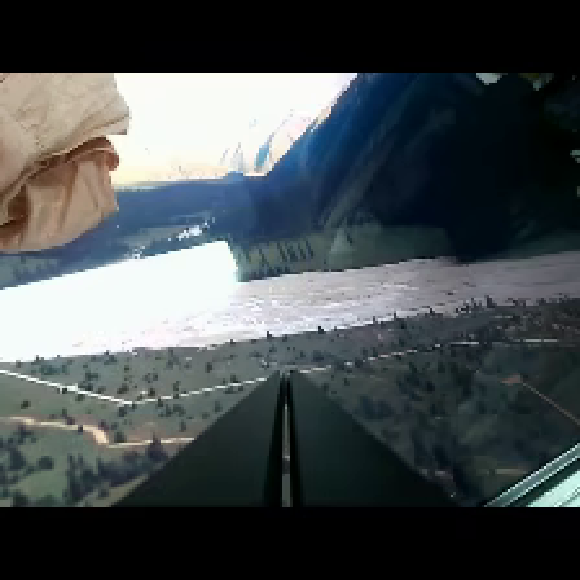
Could you check if the spot at x=68, y=293 is closer to the camera than 55 in?
Yes.
Estimate, in the real 3D scene, the distance from the spot at x=104, y=156 to the spot at x=164, y=146. Measure in inches. Just the number.
3
dist the spot at x=340, y=97 to the spot at x=283, y=203? Measure in inches. Just the number.
8
Can you tell me which is farther away, the spot at x=340, y=97 or the spot at x=164, y=146?
spot at x=340, y=97
Find the depth of the spot at x=283, y=203. Measure in inches. Just the number.
29
How far does the spot at x=563, y=467 lie from the point of view of this shot? Measure in inches. Just the number.
29
